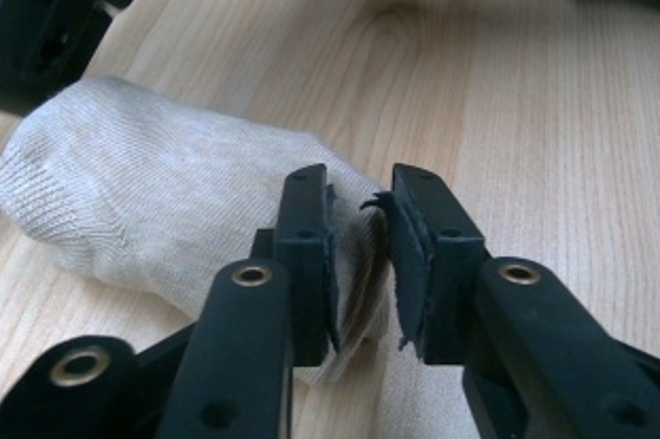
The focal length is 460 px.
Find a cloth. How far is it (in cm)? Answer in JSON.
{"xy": [134, 177], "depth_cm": 10.1}
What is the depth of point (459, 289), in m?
0.075
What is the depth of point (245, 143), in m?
0.106
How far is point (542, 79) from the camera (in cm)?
16.8
